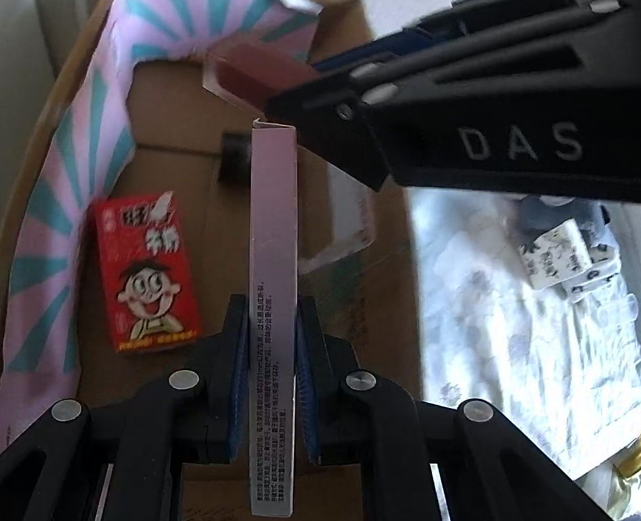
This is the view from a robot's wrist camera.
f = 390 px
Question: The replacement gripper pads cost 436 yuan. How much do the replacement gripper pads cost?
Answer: 436 yuan

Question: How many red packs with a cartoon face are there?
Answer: There is one red pack with a cartoon face.

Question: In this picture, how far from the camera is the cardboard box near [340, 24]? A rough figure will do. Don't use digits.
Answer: twenty-five centimetres

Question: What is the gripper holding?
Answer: a slim pink box

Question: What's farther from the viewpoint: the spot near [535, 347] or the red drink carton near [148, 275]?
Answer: the spot near [535, 347]

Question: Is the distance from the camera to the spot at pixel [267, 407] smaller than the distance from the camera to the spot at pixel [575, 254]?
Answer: yes

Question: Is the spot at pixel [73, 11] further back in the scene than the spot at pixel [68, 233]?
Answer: yes

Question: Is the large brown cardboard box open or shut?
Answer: The large cardboard box is open.

